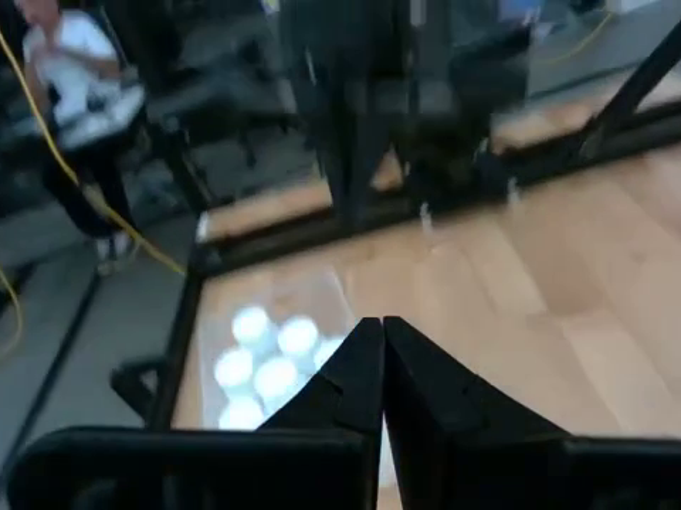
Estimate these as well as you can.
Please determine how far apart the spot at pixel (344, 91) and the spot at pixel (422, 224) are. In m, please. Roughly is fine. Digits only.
0.34
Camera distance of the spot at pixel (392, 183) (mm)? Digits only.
643
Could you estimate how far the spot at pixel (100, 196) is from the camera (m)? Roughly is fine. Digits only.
2.12
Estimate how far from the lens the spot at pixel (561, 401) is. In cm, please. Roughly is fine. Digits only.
36
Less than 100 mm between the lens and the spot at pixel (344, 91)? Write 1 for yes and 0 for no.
0
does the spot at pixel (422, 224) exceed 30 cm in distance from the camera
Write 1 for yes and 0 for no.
1
